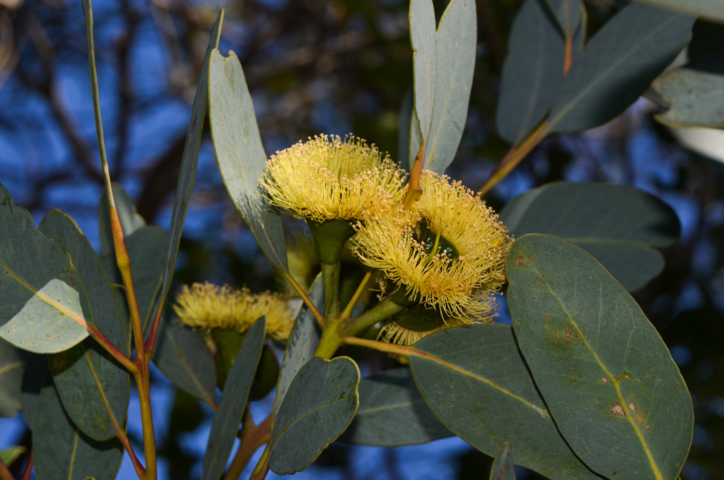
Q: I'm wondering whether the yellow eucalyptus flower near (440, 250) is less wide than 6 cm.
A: yes
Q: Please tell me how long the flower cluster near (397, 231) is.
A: approximately 7.4 cm
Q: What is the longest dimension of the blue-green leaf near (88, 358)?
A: approximately 6.9 cm
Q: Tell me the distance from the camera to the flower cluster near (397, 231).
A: approximately 22.5 cm
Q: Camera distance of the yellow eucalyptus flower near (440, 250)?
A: approximately 23.6 cm
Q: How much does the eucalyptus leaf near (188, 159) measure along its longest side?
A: approximately 8.2 cm
